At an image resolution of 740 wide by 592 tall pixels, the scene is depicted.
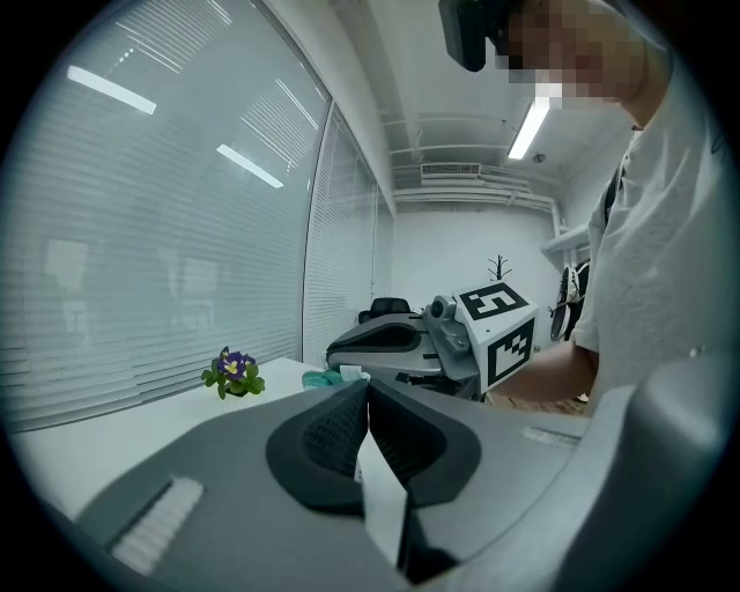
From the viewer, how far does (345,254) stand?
118.8cm

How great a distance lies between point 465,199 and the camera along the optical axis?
2.328 metres

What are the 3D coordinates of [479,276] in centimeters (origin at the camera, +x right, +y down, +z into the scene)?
(178.1, -29.1, 253.7)

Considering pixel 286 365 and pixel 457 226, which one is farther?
pixel 457 226

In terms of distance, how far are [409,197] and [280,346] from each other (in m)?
2.803

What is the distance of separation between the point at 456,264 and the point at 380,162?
74.02 inches

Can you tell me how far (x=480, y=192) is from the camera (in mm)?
2132

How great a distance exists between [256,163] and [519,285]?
3455 mm

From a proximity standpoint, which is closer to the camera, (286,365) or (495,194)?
(286,365)

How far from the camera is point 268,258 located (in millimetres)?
596

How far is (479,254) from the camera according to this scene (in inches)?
100.45

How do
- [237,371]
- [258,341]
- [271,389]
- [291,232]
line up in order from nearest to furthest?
[237,371]
[271,389]
[258,341]
[291,232]

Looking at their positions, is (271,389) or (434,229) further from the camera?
(434,229)

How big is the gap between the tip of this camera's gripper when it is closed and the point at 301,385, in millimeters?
453

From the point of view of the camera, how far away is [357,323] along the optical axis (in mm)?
1489

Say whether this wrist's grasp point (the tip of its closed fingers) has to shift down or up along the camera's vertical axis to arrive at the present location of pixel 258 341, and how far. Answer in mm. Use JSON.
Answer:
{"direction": "down", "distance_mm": 118}

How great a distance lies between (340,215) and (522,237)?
3.125 m

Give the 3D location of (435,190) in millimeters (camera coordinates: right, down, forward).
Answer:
(1009, -1594, 2325)

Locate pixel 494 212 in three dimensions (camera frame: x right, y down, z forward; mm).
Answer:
(2190, -1449, 2497)

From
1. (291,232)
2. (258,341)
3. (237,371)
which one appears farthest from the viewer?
(291,232)

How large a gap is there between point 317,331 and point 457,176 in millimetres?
2702

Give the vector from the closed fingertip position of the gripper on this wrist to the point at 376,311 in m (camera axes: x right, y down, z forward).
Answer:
(0.054, 0.084, 1.311)

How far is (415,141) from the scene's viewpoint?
76.40 inches

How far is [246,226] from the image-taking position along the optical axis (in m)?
0.487

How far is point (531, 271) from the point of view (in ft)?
7.537

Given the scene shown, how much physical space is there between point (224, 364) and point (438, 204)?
3.417 m

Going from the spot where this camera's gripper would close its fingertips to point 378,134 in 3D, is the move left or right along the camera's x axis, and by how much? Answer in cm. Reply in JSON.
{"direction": "right", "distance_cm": 11.1}
